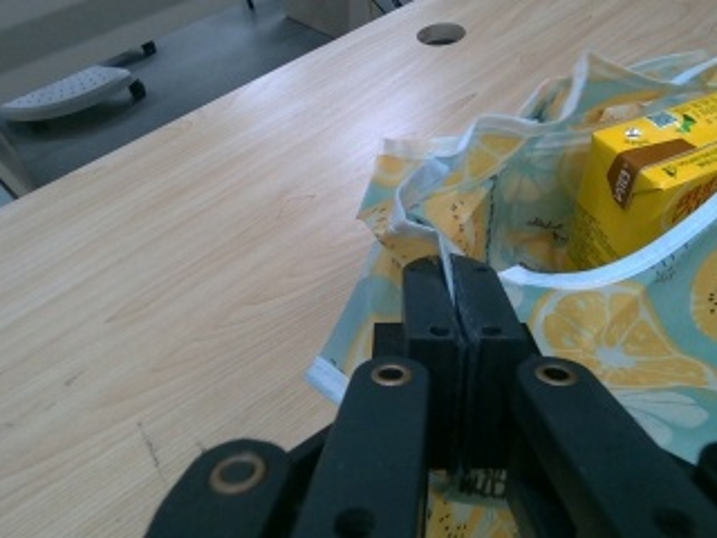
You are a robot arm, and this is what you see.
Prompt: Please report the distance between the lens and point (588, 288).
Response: 13.2 centimeters

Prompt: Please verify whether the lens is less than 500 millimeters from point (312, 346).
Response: Yes

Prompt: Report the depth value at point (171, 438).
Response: 25.4 centimeters

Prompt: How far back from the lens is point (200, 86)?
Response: 165.4 centimeters

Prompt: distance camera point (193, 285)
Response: 32.0 centimeters

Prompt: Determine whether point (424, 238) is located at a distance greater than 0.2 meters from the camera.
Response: No

